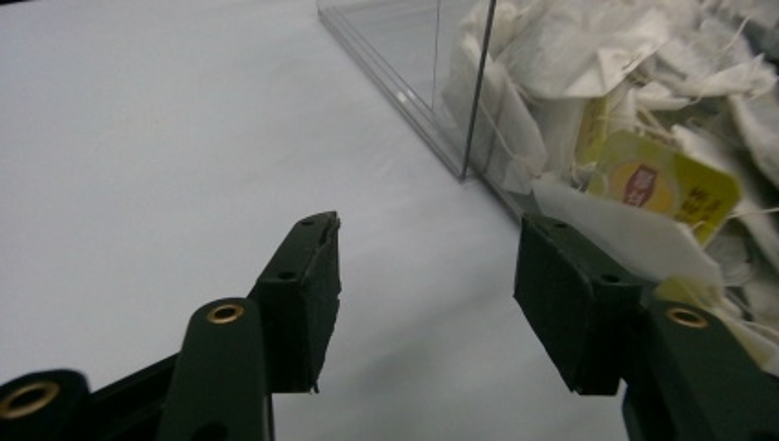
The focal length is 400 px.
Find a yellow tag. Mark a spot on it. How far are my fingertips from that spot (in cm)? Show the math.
Where the fingertips would meet: pixel (423, 247), depth ≈ 11.4 cm
Yellow tag: pixel (647, 177), depth ≈ 10.0 cm
Forward = object depth - fingertip depth = 10.0 - 11.4 = -1.4 cm
Right of the fingertips ≈ 5.5 cm
Down from the fingertips ≈ -1.8 cm
Total distance = √(forward² + right² + down²) = √((-1.4)² + 5.5² + (-1.8)²) = 6.0 cm
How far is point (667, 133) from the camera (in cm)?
11.2
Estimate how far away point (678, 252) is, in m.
0.095
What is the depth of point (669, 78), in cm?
12.1
